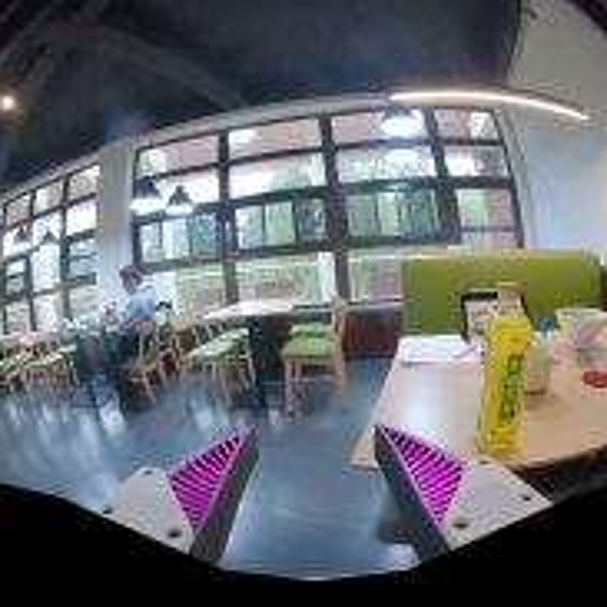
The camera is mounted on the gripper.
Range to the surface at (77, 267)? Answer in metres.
3.33

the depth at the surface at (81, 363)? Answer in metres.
2.23

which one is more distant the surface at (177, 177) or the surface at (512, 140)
surface at (177, 177)

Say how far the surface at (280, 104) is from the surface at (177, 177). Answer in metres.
1.60

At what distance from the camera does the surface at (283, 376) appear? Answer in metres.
2.96

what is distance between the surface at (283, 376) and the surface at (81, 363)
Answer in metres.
2.20

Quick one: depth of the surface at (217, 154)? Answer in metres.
3.19

